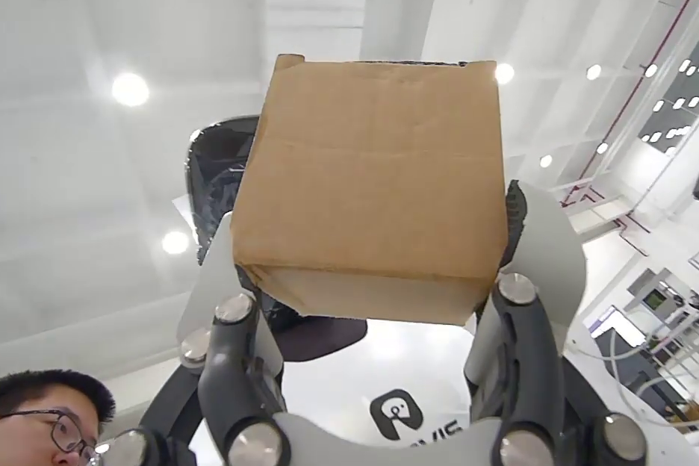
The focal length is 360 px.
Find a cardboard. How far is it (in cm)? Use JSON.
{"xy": [371, 203], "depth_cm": 10.6}
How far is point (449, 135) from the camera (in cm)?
11.6
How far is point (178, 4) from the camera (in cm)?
315.2
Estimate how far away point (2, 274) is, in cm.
337.2
